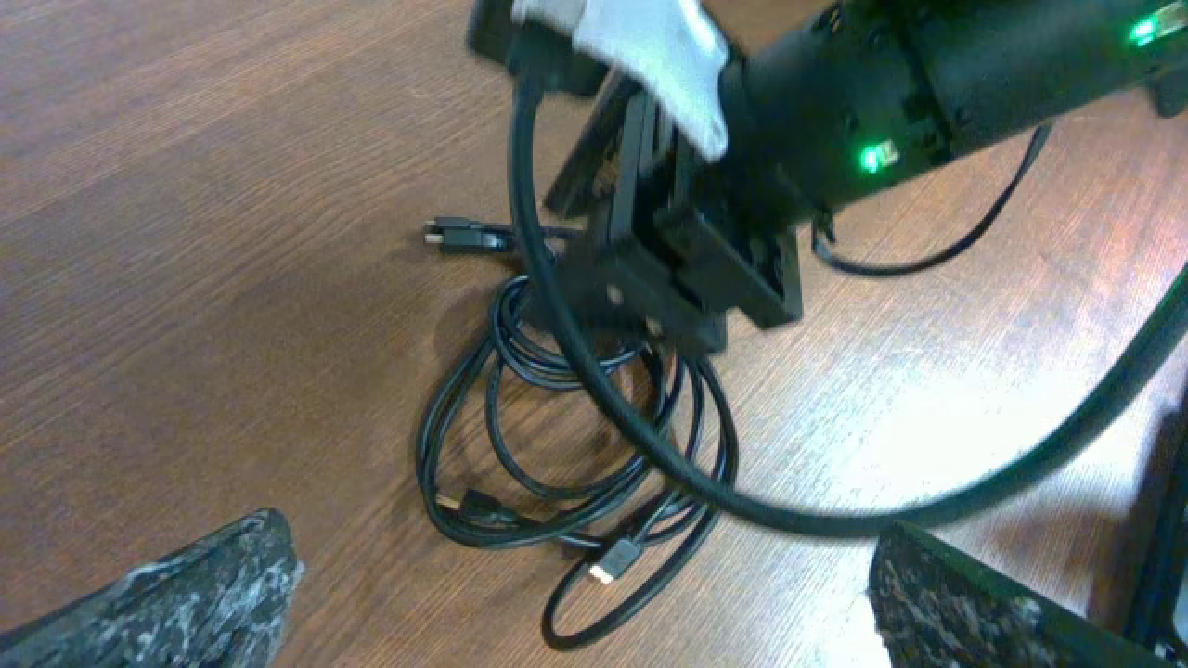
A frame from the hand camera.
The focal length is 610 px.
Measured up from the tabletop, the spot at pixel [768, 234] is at 16.8cm.
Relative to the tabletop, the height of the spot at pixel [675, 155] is 18.0cm.
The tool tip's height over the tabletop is 21.6cm.
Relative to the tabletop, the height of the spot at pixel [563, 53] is 20.2cm.
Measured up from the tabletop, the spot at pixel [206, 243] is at 0.0cm.
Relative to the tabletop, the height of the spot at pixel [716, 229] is 18.2cm.
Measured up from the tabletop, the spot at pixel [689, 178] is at 18.6cm.
